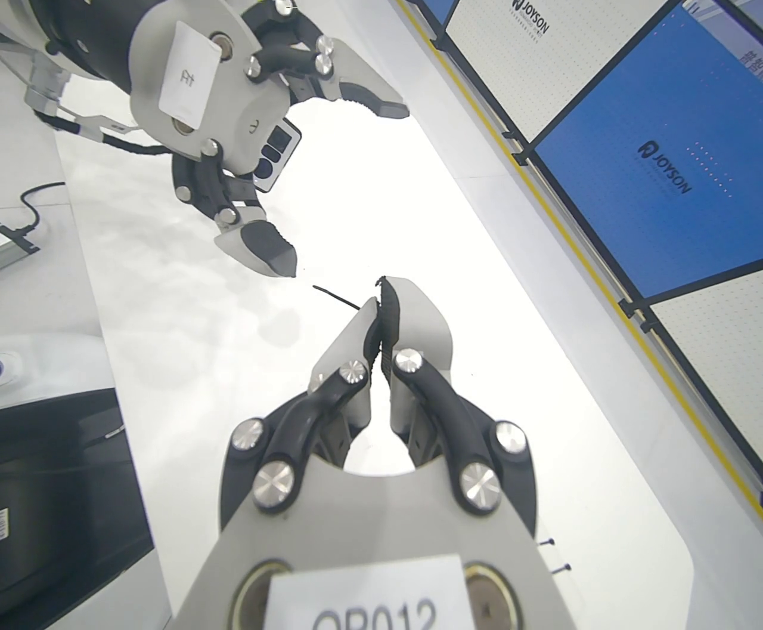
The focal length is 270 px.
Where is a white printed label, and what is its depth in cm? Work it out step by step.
Location: (194, 58)
Edge pixels: (165, 69), (213, 81)
Span in pixels = sqrt((213 - 165)**2 + (81 - 69)**2) = 49 px
True span ~ 2.2 cm
Depth = focal length * true span / span in pixels = 270 * 2.2 / 49 = 12.1 cm
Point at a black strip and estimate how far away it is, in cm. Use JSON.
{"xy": [623, 51], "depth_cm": 161.3}
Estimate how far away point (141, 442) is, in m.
0.214
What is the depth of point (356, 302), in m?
0.358
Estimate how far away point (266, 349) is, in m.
0.286
